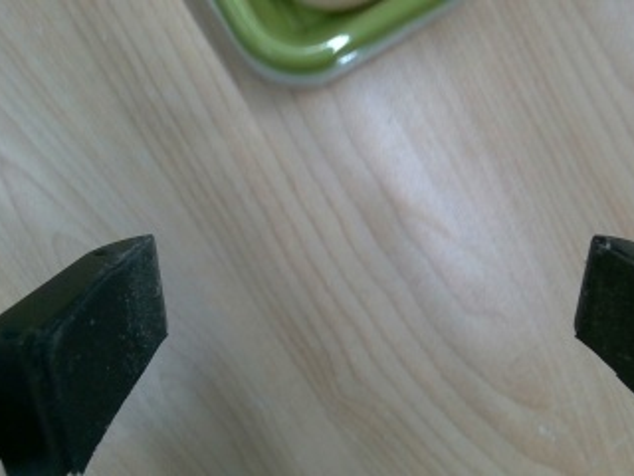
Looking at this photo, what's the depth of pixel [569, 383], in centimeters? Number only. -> 17.6
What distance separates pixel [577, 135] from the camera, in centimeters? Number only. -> 16.2
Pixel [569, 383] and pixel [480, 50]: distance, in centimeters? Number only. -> 14.2
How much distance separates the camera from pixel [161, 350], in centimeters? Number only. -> 17.1
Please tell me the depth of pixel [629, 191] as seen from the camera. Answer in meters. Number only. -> 0.166
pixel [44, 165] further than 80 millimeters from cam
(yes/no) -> yes
